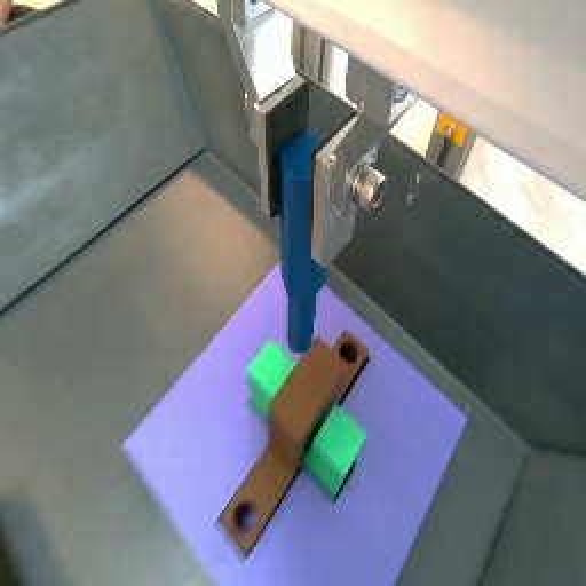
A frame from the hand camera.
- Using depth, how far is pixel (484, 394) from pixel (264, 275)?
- 28.2cm.
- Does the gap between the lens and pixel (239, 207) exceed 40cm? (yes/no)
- Yes.
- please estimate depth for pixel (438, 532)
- 34.8cm.
